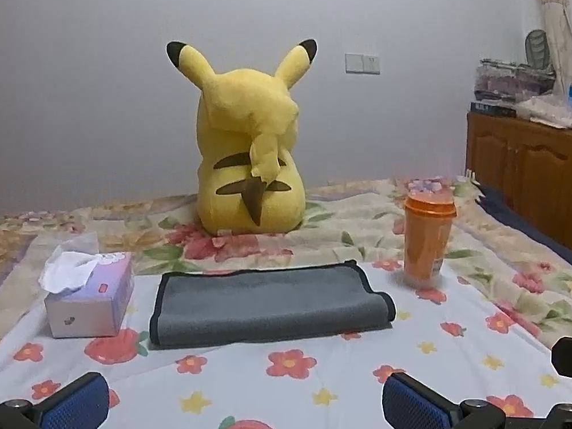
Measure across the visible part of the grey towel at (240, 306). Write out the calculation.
Physical span: about 30.2 cm
Opposite edges: (154, 312), (390, 297)
Span in pixels = sqrt((390 - 154)^2 + (312 - 297)^2) = 236 px
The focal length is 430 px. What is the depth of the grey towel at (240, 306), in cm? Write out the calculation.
Depth = focal length * physical span / span in pixels = 430 * 30.2 / 236 = 55.0 cm
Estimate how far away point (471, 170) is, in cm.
190.1
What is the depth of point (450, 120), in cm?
185.2
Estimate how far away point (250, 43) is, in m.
1.622
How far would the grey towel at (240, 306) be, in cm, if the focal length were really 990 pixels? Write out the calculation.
Depth = focal length * physical span / span in pixels = 990 * 30.2 / 236 = 126.7 cm
